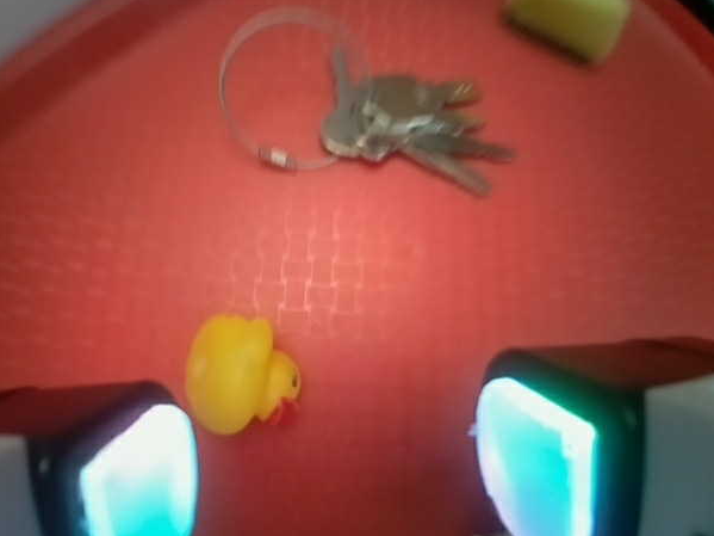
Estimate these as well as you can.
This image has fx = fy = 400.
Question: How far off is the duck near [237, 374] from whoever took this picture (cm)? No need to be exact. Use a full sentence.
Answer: The duck near [237, 374] sits 10 cm from the camera.

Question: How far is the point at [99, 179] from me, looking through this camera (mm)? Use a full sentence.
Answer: The point at [99, 179] appears at a camera distance of 124 mm.

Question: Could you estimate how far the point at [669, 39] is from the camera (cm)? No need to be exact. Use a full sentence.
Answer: The distance from the camera to the point at [669, 39] is 17 cm.

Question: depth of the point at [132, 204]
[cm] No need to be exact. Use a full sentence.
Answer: From the viewpoint of this photo, the point at [132, 204] is 12 cm away.

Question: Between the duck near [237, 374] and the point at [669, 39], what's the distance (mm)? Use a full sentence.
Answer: The real-world distance between the duck near [237, 374] and the point at [669, 39] is approximately 237 mm.

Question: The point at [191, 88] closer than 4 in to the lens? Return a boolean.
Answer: false

